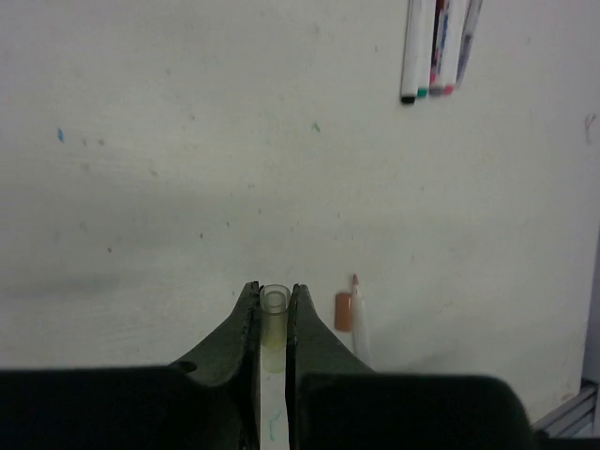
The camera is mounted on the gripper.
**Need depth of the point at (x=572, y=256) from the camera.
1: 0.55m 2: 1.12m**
1

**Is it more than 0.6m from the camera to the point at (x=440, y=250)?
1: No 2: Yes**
1

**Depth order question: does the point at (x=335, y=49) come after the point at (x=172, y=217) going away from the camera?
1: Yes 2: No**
1

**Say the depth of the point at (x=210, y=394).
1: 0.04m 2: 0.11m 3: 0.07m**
1

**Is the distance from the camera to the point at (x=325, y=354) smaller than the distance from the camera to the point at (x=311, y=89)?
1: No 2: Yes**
2

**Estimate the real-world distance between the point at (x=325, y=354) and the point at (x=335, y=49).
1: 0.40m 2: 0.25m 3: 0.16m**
2

